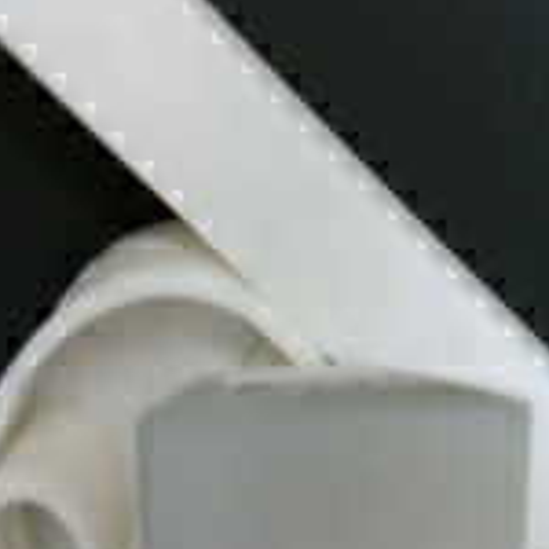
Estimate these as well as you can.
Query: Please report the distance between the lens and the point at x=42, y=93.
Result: 139 mm
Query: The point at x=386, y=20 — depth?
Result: 136 mm
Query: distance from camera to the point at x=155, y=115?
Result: 108 mm
